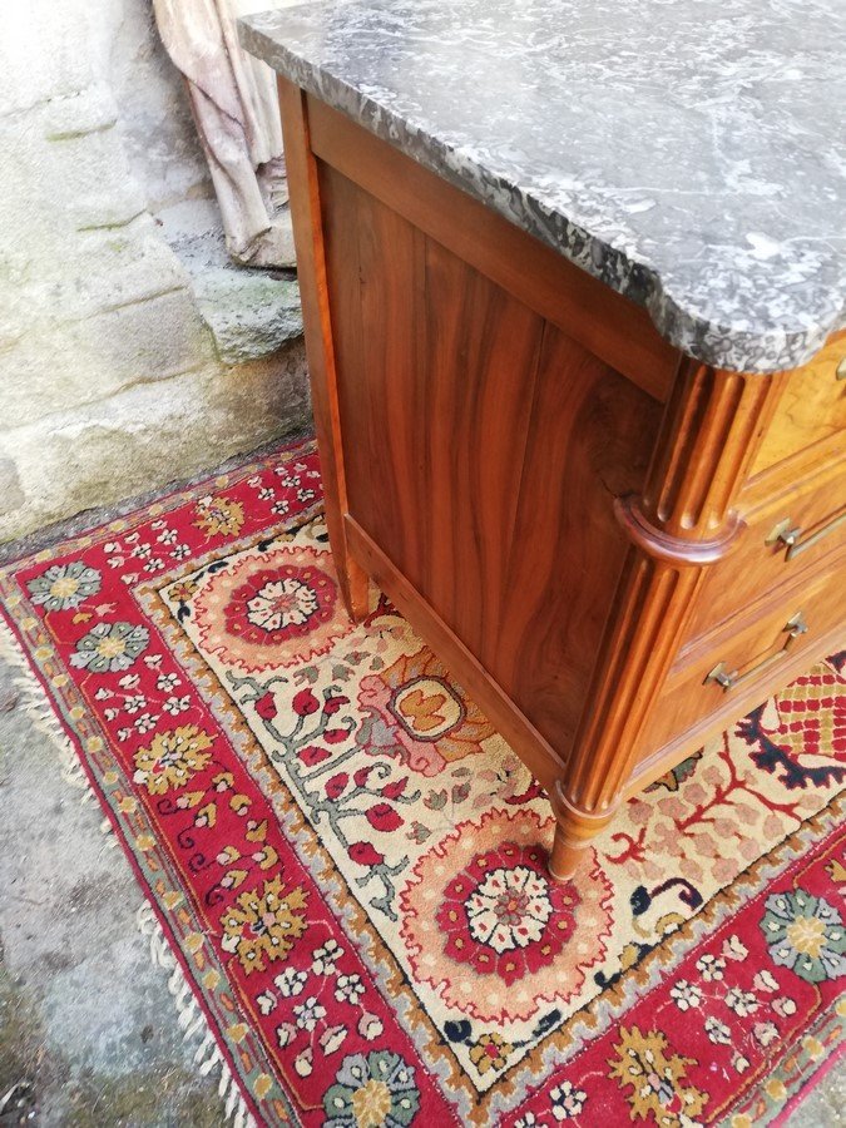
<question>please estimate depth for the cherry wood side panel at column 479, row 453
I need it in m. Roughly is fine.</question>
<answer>1.19 m</answer>
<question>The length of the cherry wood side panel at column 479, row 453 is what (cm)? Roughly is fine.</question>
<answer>72 cm</answer>
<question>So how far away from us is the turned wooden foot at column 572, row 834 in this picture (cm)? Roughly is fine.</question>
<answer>132 cm</answer>
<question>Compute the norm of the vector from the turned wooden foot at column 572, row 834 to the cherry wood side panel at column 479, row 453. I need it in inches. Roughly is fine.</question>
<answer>19 in</answer>
